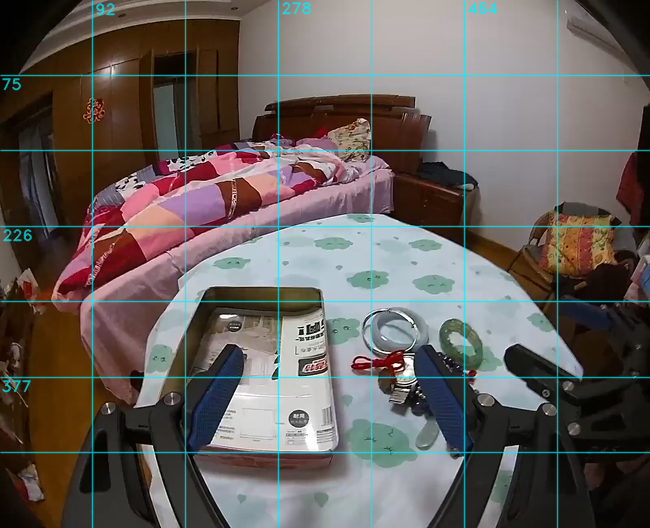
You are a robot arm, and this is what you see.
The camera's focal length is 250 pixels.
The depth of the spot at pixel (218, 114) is 2.64 m.
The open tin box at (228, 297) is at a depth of 0.31 m.
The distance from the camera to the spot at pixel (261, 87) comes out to 2.40 m.
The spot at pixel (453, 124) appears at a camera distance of 1.43 m.
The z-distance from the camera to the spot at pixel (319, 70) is 1.83 m.
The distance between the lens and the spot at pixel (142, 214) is 0.74 m.
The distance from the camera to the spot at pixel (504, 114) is 1.12 m.
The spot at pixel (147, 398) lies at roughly 0.20 m from the camera.
